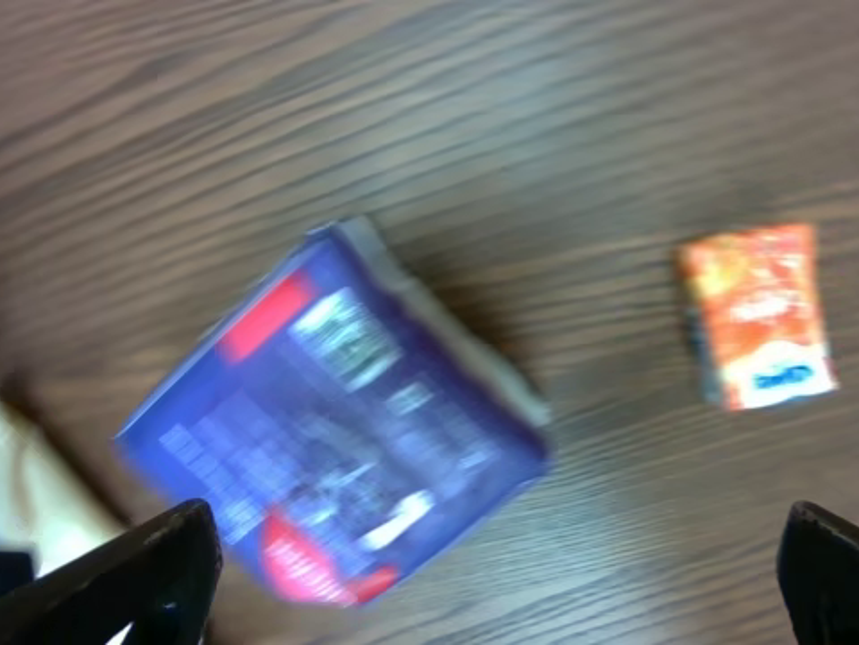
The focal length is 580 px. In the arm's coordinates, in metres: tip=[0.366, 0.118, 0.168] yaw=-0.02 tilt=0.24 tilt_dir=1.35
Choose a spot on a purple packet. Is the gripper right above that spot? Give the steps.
Purple packet: at (340, 420)
Spot straight below the gripper: (479, 322)
Offset right in the picture ~ -0.047 m
Offset up in the picture ~ -0.017 m
Picture right, in the arm's axes = (cos(yaw), sin(yaw)) = (cos(-0.02), sin(-0.02)) = (1.000, -0.020)
Picture up, in the arm's axes = (-sin(yaw), cos(yaw)) = (0.020, 1.000)
Move = offset right * picture right + offset up * picture up = -0.047 * (1.000, -0.020) + (-0.017) * (0.020, 1.000) = (-0.047, -0.016) m
Target = tip + move = (0.366, 0.118) + (-0.047, -0.016) = (0.319, 0.102) m
Distance to move = sqrt((-0.047)**2 + (-0.016)**2) = 0.050 m
Lined up (within 0.02 m)? 0.050 >= 0.02, so no
